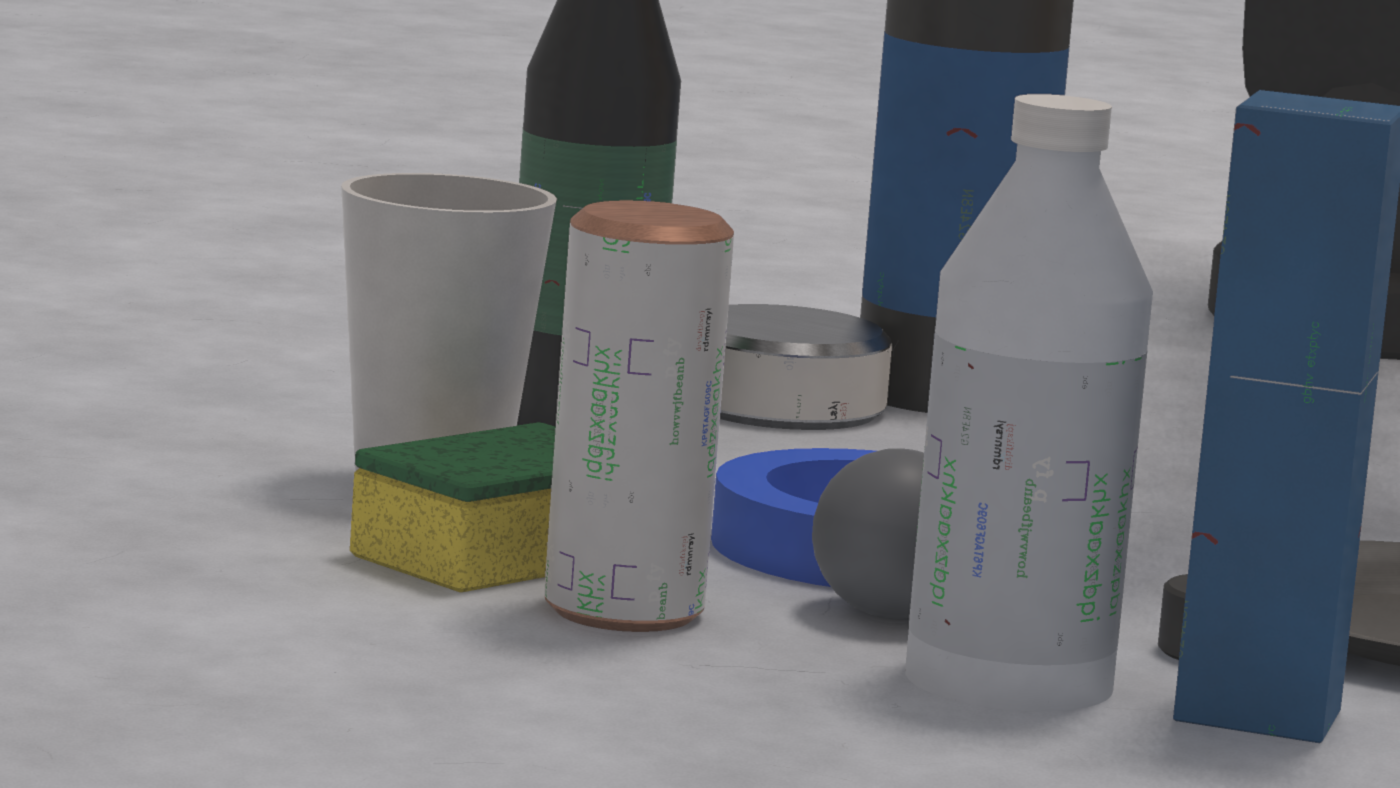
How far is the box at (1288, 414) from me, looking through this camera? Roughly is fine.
Approx. 1.3 m.
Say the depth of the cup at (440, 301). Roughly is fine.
Approx. 1.5 m.
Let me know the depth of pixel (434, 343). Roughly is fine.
Approx. 1.5 m.
